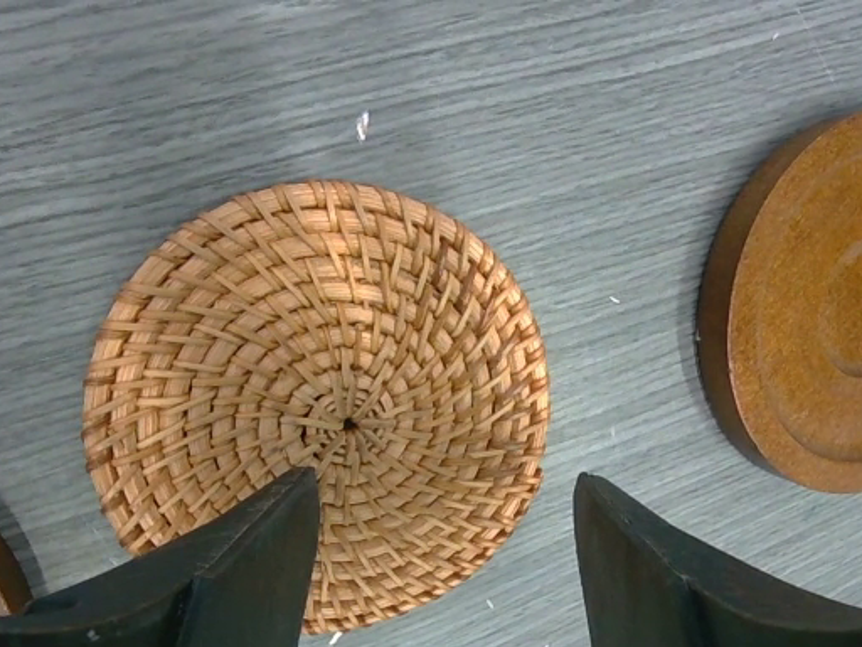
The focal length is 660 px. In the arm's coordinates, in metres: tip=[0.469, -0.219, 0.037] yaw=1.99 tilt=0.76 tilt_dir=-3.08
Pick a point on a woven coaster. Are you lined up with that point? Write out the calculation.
Woven coaster: at (327, 327)
Where the gripper would land, going straight down: (429, 469)
Offset right in the image ≈ -0.024 m
Offset up in the image ≈ 0.034 m
Image right, in the arm's axes = (cos(yaw), sin(yaw)) = (cos(1.99), sin(1.99)) = (-0.407, 0.913)
Image up, in the arm's axes = (-sin(yaw), cos(yaw)) = (-0.913, -0.407)
Move = offset right × image right + offset up × image up = -0.024 × (-0.407, 0.913) + 0.034 × (-0.913, -0.407) = (-0.021, -0.036) m
Target = tip + move = (0.469, -0.219) + (-0.021, -0.036) = (0.448, -0.255) m
Distance to move = √((-0.021)² + (-0.036)²) = 0.042 m
Lined up (within 0.02 m)? 0.042 ≥ 0.02, so no
